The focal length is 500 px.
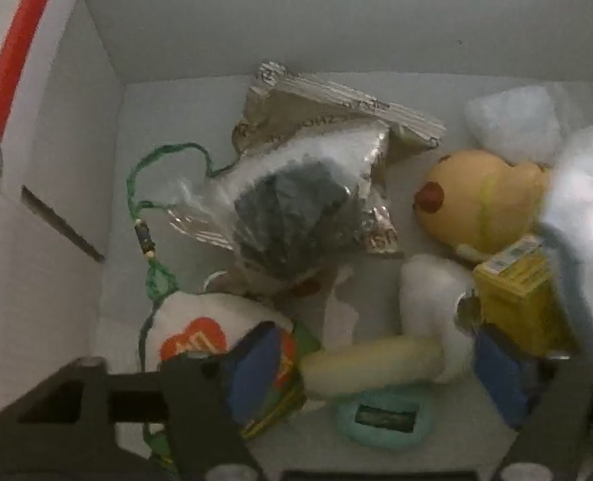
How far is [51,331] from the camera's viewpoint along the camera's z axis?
160mm

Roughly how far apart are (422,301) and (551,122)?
10.4 cm

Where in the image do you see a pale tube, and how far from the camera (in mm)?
(372,360), 169 mm

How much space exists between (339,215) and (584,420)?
11.2 cm

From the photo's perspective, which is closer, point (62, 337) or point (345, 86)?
point (62, 337)

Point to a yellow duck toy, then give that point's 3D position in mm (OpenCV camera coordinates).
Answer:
[479,196], at (70, -17, 182)

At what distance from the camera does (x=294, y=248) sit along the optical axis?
6.61 inches

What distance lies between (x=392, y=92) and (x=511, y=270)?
11.6 cm

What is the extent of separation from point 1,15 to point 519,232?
33.2cm

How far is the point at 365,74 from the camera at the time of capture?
9.46 inches

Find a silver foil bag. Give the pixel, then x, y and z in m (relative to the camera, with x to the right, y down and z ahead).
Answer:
[318, 169], at (0.007, -0.023, 0.166)

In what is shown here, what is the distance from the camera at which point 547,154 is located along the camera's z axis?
0.20 meters

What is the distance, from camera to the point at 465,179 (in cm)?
18.5

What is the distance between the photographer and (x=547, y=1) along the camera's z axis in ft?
0.61

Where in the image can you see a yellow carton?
(516, 290)

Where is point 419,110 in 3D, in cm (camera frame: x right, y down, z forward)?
(5.9, -6.4, 23.5)

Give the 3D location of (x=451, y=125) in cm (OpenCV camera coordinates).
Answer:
(7.5, -5.6, 23.3)

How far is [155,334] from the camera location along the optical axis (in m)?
0.16

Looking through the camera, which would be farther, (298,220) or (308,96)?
(308,96)

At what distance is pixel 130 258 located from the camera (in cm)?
22.0
